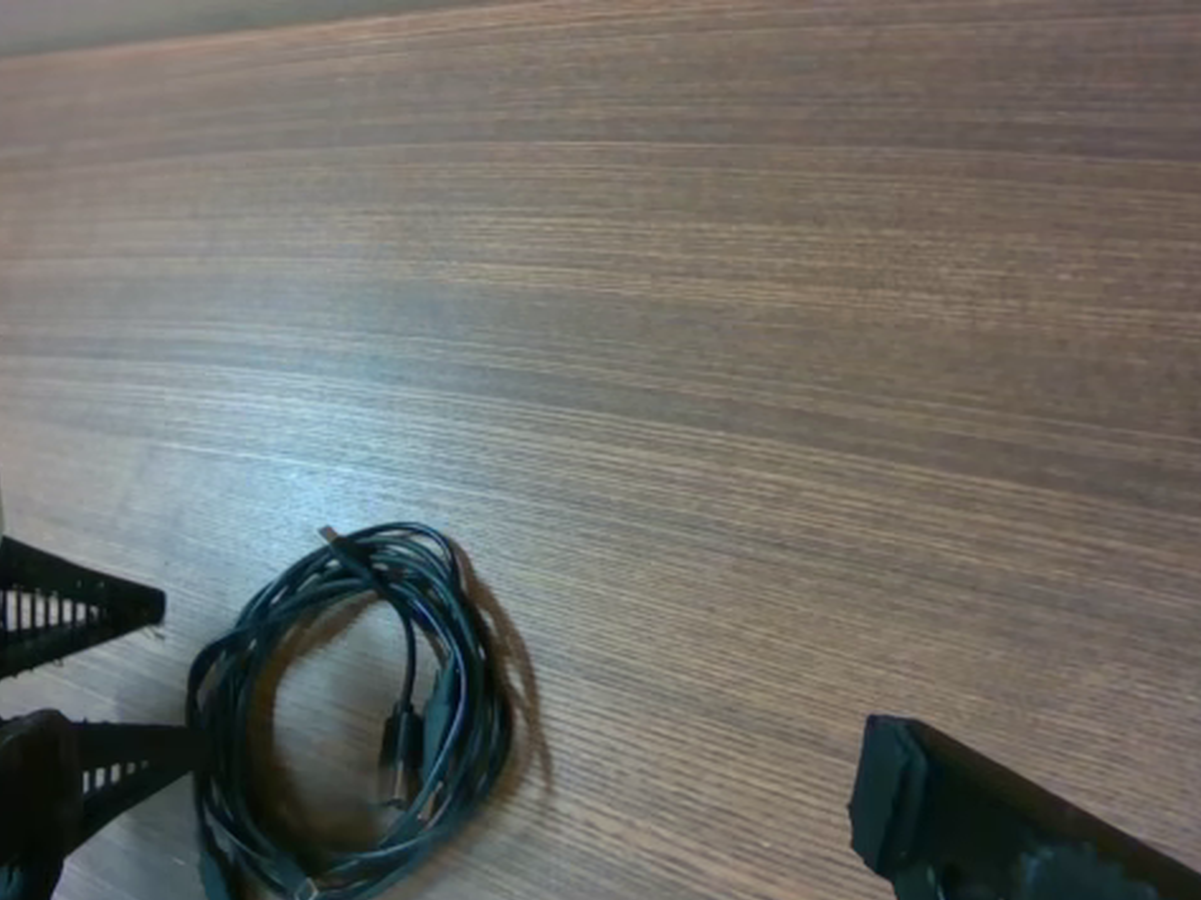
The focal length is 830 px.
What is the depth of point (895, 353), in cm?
29.3
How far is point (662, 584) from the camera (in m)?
0.29
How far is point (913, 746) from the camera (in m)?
0.09
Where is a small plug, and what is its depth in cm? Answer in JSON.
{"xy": [401, 731], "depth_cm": 27.9}
